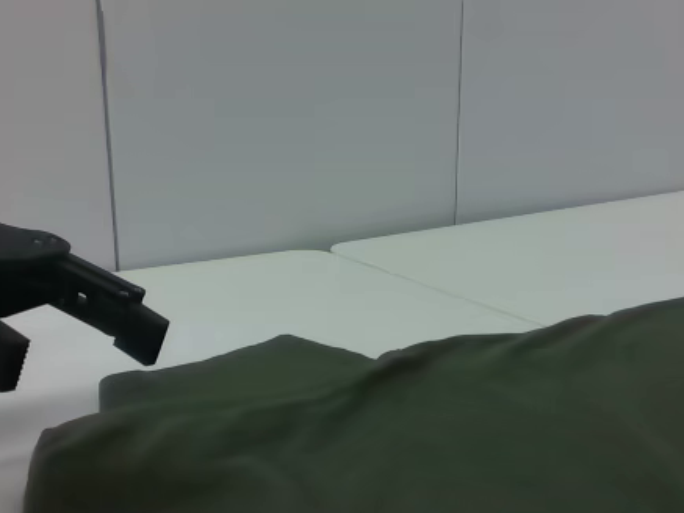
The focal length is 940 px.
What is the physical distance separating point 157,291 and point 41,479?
1.243ft

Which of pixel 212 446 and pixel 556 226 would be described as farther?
pixel 556 226

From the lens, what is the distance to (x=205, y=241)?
3.035 ft

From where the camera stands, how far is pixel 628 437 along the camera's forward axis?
1.574ft

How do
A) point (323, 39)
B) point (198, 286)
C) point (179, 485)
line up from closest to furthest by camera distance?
point (179, 485)
point (198, 286)
point (323, 39)

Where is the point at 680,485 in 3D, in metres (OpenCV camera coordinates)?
(0.150, 0.102, 0.426)

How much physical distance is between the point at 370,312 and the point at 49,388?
256 millimetres

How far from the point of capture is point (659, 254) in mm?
910

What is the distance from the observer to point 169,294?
79.0 centimetres

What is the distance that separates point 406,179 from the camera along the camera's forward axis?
103.2cm

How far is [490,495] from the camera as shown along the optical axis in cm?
42.1

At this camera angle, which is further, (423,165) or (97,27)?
(423,165)

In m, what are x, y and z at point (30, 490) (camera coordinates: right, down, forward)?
(-0.140, 0.106, 0.426)

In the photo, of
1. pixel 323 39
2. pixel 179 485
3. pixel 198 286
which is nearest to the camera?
pixel 179 485

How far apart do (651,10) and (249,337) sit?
0.740m

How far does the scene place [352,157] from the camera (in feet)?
3.255

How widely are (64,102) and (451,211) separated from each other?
1.468ft

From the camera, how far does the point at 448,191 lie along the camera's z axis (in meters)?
1.066

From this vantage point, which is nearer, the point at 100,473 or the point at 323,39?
the point at 100,473

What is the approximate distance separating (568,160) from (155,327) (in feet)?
2.536

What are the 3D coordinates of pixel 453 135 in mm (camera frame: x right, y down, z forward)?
(123, -134, 1052)

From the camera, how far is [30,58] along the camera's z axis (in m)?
0.808

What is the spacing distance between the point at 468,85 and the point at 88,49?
0.421 m
